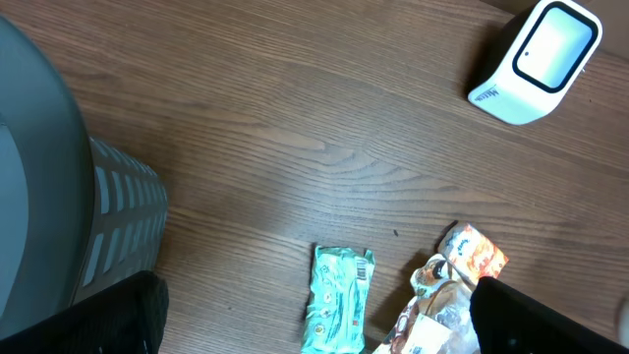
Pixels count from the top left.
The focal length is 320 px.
The separation between the fingertips and the white barcode scanner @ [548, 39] measures 420 mm.
Relative to the end effector, the pale green packet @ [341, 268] falls on the right.
The axial distance from the jaws to the pale green packet is 214 mm.
